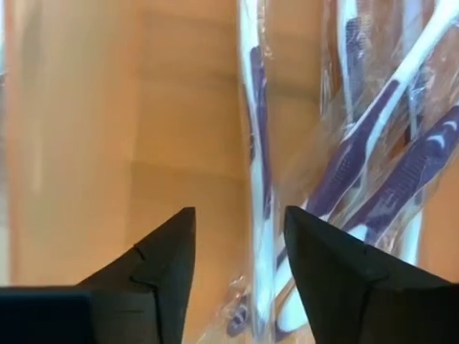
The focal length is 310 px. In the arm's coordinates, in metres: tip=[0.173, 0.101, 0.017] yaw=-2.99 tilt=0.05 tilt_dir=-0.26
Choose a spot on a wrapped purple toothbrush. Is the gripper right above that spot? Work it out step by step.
Wrapped purple toothbrush: at (254, 134)
Where the gripper would land: (245, 193)
Error right in the image ≈ 0.003 m
Error up in the image ≈ 0.026 m
Image right, in the arm's axes = (cos(yaw), sin(yaw)) = (cos(-2.99), sin(-2.99)) = (-0.989, -0.151)
Image up, in the arm's axes = (-sin(yaw), cos(yaw)) = (0.151, -0.989)
Move = error right × image right + error up × image up = 0.003 × (-0.989, -0.151) + 0.026 × (0.151, -0.989) = (0.001, -0.026) m
Goal = tip + move = (0.173, 0.101) + (0.001, -0.026) = (0.174, 0.075) m
Length of the move = √(0.001² + (-0.026)²) = 0.026 m
Lined up (within 0.02 m)? 0.026 ≥ 0.02, so no
